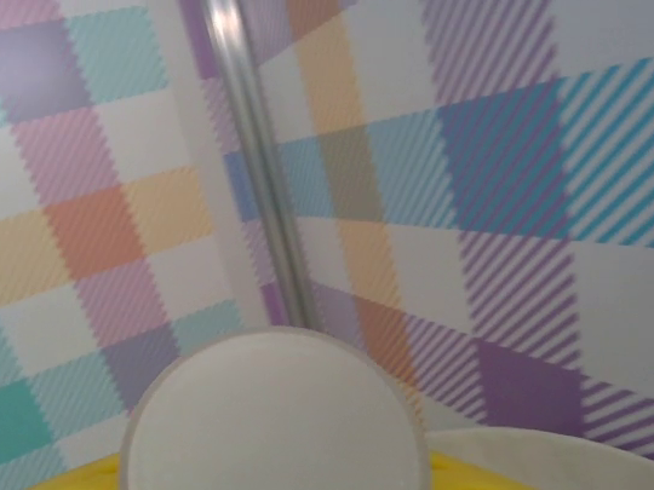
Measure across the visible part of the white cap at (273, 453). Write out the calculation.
Physical size: about 3.7 cm
Opposite edges: (121, 453), (425, 453)
Apparent size = 425 - 121 = 304 px
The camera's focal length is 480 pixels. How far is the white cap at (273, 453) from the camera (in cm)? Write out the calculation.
Distance from the camera = focal length * physical size / apparent size = 480 * 3.7 / 304 = 5.8 cm
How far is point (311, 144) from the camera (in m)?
0.493
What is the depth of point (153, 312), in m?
0.584
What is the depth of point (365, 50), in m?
0.368
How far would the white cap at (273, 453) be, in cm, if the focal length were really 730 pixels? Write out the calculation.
Distance from the camera = focal length * physical size / apparent size = 730 * 3.7 / 304 = 8.9 cm
